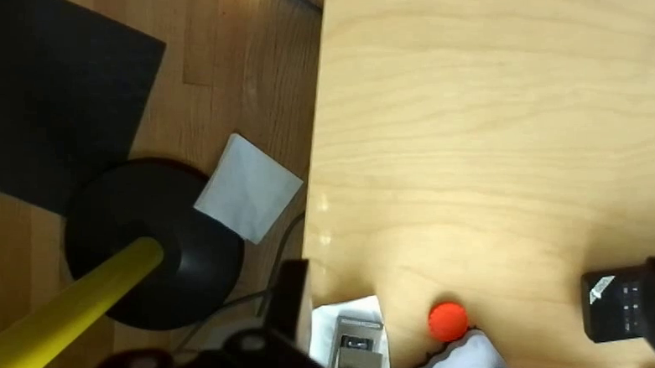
If this photo were mirrored left to right, would the red disc end up on the left half? yes
In the camera image, which way should you not move to go from the black remote toward the red disc, left or right? right
Which side of the stapler, right or left, should a spoon go if it must sit between the stapler and the black remote in the picture? right
